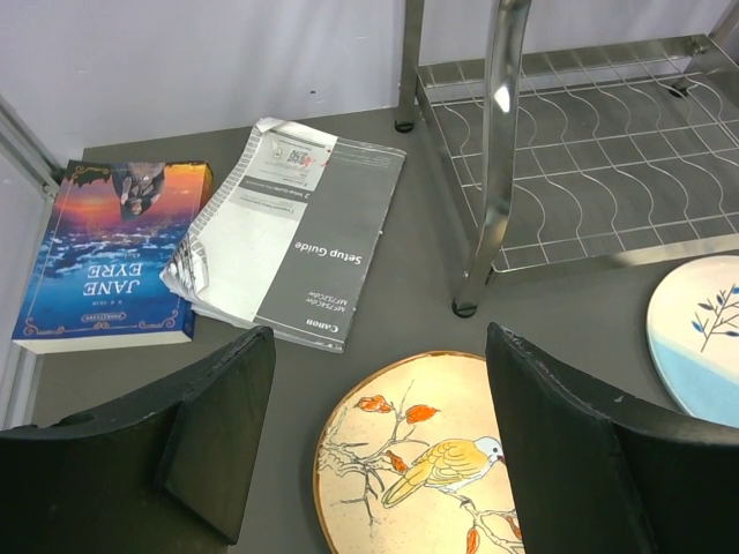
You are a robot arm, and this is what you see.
Who's farther from the camera here, the spot at (74,94) or the spot at (203,521)? Tell me briefly.
The spot at (74,94), by depth.
Who's farther from the camera here, the spot at (372,193) or the spot at (394,319)? Tell me briefly.
The spot at (372,193), by depth.
Who's farther from the camera here, the spot at (495,392) or the spot at (692,305)? Tell me briefly.
The spot at (692,305), by depth.
For this image, determine the depth of the spot at (432,487). Tell me briefly.
Looks like 0.351 meters.
how far is the spot at (394,319) from the spot at (74,94) in real life
Tell me briefly.
About 0.433 meters apart.
